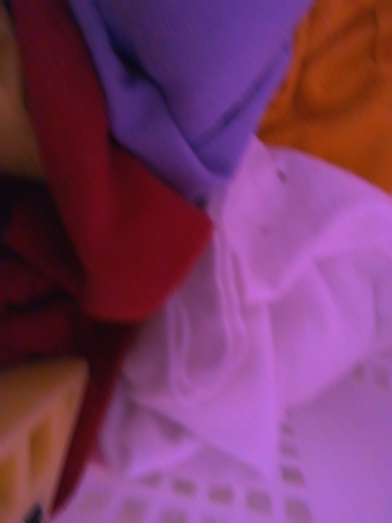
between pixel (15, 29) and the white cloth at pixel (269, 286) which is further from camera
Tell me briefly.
That's the white cloth at pixel (269, 286).
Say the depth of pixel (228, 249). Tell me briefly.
The depth is 9.4 cm.
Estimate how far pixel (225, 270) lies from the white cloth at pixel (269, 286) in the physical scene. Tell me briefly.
Straight line: 1.7 cm.
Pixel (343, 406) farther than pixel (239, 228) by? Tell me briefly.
The gap is 5.3 cm.
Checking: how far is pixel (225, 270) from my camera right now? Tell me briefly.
Maybe 9.2 cm.
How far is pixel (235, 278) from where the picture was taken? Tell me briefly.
Roughly 9.5 cm from the viewpoint.
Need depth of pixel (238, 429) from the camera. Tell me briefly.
Depth: 10.0 cm.
